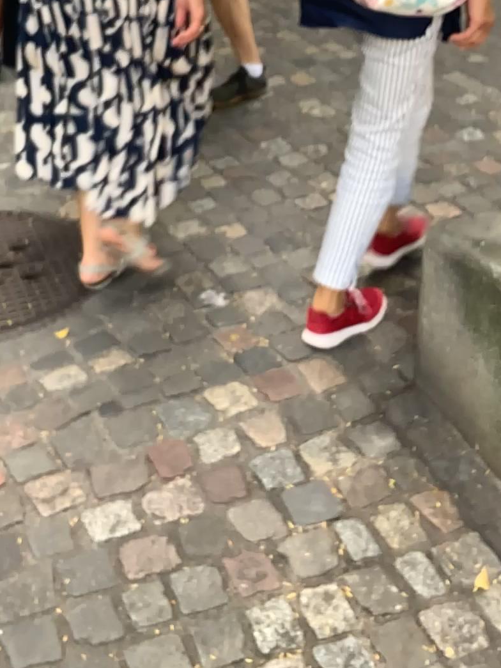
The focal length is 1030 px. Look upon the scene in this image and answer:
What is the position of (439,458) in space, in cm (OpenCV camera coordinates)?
(39, 25, 213)

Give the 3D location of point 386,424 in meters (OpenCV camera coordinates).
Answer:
(0.29, 0.19, 2.22)

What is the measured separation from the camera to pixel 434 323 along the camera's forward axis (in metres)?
2.19

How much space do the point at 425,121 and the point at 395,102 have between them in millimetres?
1494

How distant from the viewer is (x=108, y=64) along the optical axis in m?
2.31

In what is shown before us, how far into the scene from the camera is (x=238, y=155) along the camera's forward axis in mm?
3365

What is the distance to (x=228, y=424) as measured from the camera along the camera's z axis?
2.22 m

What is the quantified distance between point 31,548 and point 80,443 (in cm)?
29

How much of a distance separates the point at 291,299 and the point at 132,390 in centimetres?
51

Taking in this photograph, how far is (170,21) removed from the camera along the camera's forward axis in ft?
7.48

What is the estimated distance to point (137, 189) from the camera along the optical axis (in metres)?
2.48

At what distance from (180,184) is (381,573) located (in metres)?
1.63

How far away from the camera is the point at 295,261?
9.10 ft

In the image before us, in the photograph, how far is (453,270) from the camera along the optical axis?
6.87ft

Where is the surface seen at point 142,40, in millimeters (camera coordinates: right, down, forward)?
(-243, -654, 2263)

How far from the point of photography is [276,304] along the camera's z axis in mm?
2599
